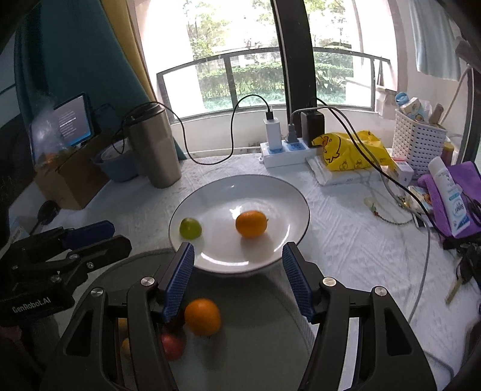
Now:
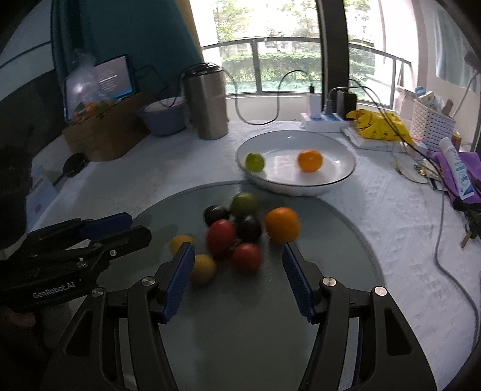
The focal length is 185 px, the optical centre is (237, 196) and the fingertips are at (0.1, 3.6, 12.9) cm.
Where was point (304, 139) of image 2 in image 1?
[254, 186]
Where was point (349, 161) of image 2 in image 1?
[304, 216]
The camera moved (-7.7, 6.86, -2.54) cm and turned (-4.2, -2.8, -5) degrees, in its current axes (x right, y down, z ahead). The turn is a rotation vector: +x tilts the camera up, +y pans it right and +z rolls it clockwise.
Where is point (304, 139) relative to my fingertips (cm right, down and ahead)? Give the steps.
Same point in image 1: (254, 186)
Lens distortion: too large to triangulate
Estimated depth ≈ 31.1 cm
Right of the camera ≈ 12.0 cm
Down from the camera ≈ -10.3 cm
From the fingertips = (right, down, depth) − fingertips = (12.0, -10.3, 31.1) − (0.1, 3.6, 12.9) = (11.9, -13.9, 18.2) cm
Would the fingertips close on that exact spot? no
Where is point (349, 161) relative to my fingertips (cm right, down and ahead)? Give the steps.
Same point in image 1: (304, 216)
Lens distortion: too large to triangulate
Estimated depth ≈ 22.9 cm
Right of the camera ≈ 16.1 cm
Down from the camera ≈ -4.9 cm
From the fingertips = (right, down, depth) − fingertips = (16.1, -4.9, 22.9) − (0.1, 3.6, 12.9) = (16.0, -8.5, 10.0) cm
Would the fingertips close on that exact spot? no
